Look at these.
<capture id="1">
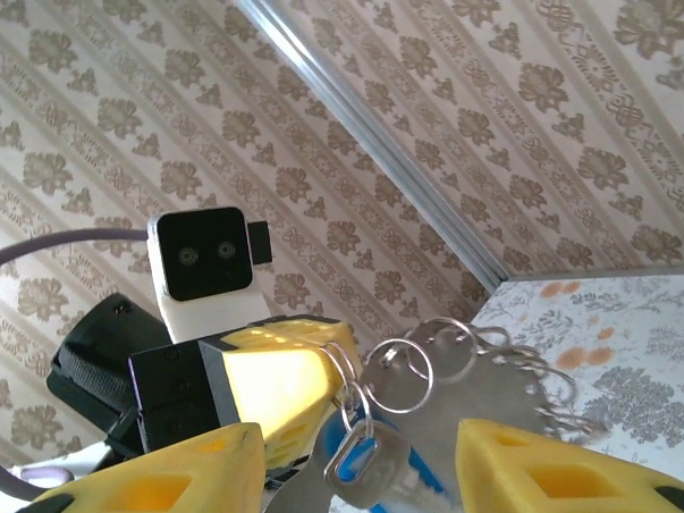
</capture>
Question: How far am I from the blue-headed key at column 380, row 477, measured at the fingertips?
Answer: 0.044 metres

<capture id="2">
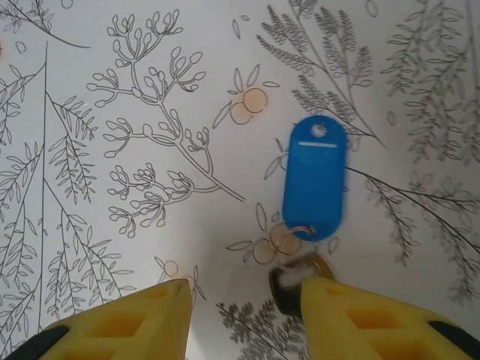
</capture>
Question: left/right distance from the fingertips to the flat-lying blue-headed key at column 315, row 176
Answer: right: 0.027 metres

